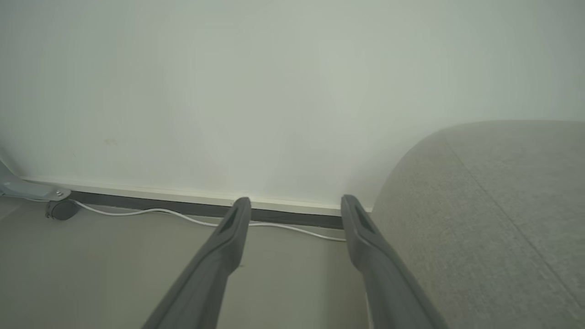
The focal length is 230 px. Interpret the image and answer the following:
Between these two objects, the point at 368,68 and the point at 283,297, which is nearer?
the point at 368,68

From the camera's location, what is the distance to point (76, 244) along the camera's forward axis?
0.519 m

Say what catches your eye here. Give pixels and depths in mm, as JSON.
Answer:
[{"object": "seat", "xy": [493, 206], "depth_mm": 145}]

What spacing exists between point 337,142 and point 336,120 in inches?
1.73

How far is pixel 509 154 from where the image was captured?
0.555ft

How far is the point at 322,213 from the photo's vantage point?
1.746 ft

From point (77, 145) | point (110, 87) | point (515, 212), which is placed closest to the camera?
point (515, 212)

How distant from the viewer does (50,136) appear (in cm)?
51.1

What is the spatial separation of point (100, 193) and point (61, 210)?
0.361 feet

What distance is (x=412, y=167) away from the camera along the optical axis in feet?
0.816

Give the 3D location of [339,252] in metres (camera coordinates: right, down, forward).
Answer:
(0.108, 0.158, 0.505)

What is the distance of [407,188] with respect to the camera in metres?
0.239

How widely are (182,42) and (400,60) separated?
33.8 centimetres

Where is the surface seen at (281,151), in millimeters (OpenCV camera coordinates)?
(-19, -62, 456)

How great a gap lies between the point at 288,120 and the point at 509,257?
1.170ft

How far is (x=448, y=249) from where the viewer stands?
0.519 ft

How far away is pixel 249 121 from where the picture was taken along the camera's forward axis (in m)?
0.426

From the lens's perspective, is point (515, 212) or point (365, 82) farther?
point (365, 82)
